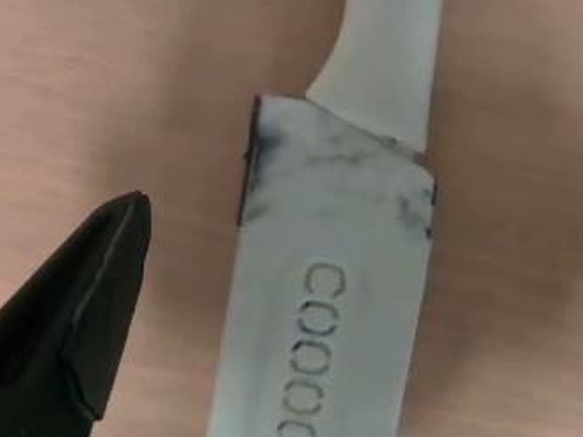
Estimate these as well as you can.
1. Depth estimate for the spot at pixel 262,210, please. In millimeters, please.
Approximately 116 millimeters.
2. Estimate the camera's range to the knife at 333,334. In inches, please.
I'd say 4.5 inches.
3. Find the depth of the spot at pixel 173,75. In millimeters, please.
Depth: 135 millimeters.
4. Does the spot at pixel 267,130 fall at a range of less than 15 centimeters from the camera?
Yep.
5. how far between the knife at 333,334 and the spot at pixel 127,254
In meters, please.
About 0.042 meters.
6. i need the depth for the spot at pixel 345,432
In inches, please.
I'd estimate 4.5 inches.
